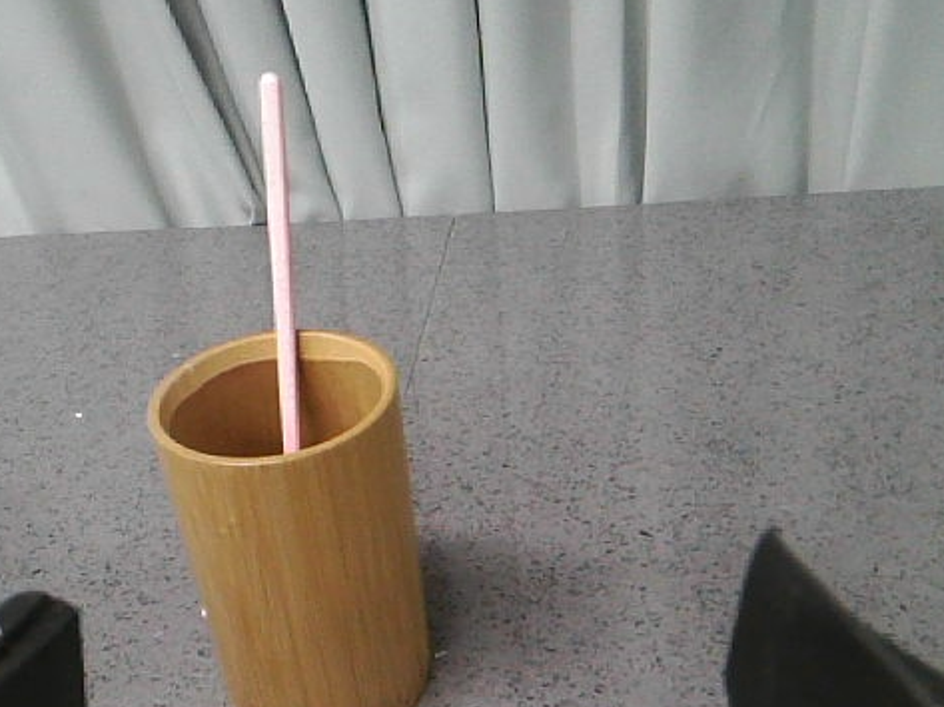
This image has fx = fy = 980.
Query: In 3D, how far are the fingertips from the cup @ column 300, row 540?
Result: About 0.189 meters from the cup @ column 300, row 540.
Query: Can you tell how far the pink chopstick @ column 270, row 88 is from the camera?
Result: 0.339 meters from the camera.
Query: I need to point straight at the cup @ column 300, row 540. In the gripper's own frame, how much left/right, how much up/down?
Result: It's 0.029 meters left and 0.080 meters down in the gripper's frame.
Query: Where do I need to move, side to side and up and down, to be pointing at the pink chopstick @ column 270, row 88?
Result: Jog 0.043 meters left and 0.048 meters up.
